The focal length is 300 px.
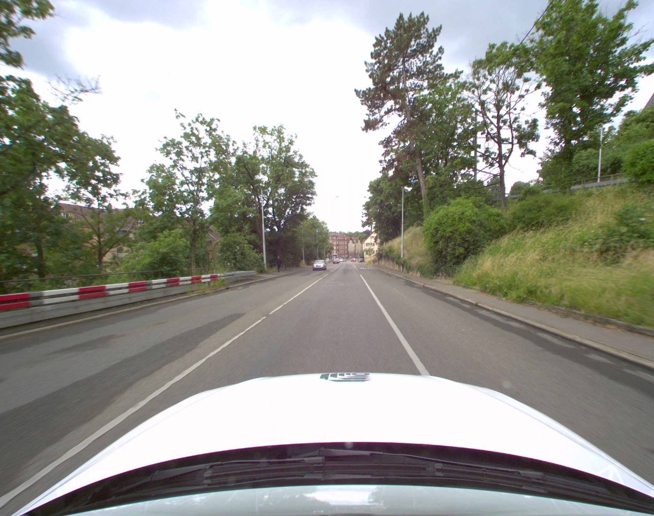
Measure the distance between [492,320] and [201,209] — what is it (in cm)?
2119

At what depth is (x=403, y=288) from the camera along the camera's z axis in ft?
50.7

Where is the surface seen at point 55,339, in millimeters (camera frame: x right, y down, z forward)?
(-5257, 1564, 6154)

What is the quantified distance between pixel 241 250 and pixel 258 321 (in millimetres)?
18740

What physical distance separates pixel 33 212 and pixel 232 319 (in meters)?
19.9

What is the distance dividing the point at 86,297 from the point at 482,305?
1170 centimetres

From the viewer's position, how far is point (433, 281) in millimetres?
18504

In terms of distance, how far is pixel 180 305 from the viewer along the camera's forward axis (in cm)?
1085

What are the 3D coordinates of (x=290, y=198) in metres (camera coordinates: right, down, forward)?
(-4.86, -8.07, 41.67)

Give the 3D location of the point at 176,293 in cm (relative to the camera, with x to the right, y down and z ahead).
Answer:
(-636, 148, 1325)

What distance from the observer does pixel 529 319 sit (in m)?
7.02

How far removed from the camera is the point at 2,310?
6.76m

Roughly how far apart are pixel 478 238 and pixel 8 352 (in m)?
20.0

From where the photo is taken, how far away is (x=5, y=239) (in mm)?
17220

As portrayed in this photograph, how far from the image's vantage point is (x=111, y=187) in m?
19.2

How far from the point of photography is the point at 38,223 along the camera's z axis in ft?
60.1

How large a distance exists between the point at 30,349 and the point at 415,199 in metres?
34.0

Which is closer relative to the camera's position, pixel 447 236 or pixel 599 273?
pixel 599 273

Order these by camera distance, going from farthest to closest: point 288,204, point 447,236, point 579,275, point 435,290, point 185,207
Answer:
point 288,204, point 185,207, point 447,236, point 435,290, point 579,275

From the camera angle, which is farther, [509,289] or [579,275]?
[509,289]

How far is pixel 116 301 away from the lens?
9886mm

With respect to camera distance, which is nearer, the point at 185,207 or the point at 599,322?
the point at 599,322

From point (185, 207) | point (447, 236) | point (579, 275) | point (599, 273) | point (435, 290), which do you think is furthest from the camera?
point (185, 207)
